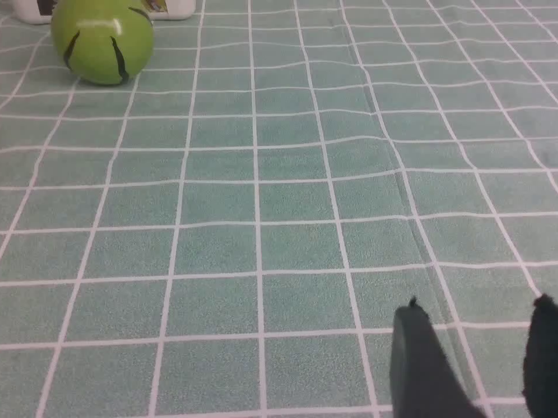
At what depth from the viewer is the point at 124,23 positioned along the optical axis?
38.3 cm

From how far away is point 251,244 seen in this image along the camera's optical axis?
10.71 inches

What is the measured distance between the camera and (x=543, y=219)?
0.28 meters

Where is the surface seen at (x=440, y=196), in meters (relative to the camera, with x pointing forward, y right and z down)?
(0.298, 0.090, -0.007)

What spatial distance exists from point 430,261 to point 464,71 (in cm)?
20.6

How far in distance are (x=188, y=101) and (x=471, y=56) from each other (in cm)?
22.6

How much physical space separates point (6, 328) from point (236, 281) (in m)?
0.10

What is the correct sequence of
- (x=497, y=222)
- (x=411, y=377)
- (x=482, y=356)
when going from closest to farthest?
1. (x=411, y=377)
2. (x=482, y=356)
3. (x=497, y=222)

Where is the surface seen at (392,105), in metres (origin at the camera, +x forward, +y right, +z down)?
(0.373, 0.079, -0.073)

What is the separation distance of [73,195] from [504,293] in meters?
0.23

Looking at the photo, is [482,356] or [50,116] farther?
[50,116]

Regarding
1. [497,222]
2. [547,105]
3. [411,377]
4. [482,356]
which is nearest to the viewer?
[411,377]

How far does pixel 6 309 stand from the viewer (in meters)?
0.24

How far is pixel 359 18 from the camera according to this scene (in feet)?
1.59

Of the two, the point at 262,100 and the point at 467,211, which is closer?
the point at 467,211

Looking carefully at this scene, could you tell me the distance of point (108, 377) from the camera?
8.49 inches

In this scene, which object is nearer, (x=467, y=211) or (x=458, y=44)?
(x=467, y=211)

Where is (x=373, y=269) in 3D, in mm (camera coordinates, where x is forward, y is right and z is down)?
(259, 46, 30)

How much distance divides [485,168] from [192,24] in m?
0.30

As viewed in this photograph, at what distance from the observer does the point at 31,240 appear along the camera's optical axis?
274 millimetres

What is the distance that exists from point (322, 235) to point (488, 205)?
94mm

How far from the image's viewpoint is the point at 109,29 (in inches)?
14.80

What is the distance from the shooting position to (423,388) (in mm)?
90
